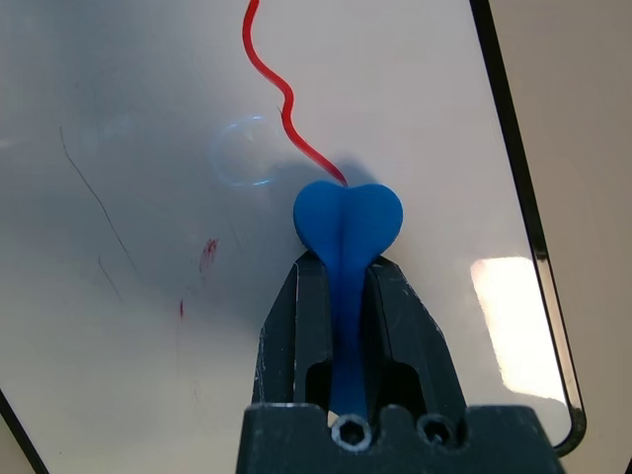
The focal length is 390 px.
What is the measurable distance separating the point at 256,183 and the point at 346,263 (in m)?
0.046

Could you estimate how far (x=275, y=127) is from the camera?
0.130m

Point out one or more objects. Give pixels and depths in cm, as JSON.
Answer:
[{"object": "eraser", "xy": [348, 222], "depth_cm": 11.0}, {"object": "red squiggle", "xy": [287, 97], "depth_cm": 12.8}]

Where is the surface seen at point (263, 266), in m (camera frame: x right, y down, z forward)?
(-0.017, 0.011, 0.140)

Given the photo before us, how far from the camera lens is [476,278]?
14.1 centimetres

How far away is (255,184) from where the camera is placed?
134 millimetres

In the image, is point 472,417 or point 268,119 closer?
point 472,417

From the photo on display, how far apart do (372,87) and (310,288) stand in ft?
0.237

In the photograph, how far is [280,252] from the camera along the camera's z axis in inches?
5.48

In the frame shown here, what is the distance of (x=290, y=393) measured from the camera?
0.071 metres

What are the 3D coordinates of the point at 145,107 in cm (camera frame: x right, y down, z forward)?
(-5.5, -4.3, 12.8)

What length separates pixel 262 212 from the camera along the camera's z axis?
13.6 centimetres

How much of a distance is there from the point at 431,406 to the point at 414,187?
0.081m

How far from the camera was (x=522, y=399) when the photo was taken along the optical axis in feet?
0.495

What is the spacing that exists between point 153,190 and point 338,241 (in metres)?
0.069

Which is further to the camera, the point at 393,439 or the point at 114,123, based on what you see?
the point at 114,123

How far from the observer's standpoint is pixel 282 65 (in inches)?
4.93

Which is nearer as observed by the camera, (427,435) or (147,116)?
(427,435)
